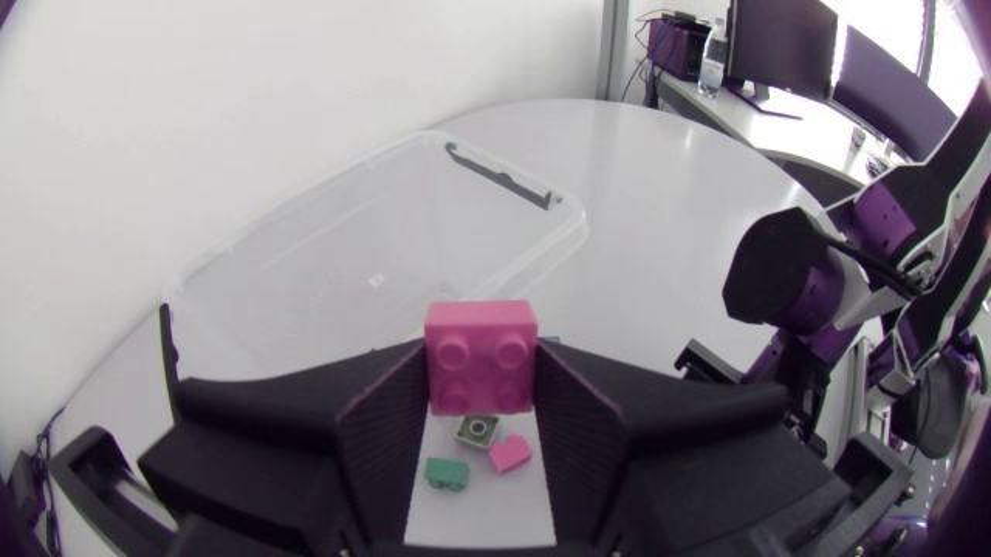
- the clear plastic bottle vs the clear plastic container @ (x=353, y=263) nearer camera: the clear plastic container
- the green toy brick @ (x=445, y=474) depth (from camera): 9.2 inches
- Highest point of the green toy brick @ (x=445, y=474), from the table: 1.2 inches
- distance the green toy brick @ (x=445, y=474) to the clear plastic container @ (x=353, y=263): 8.3 inches
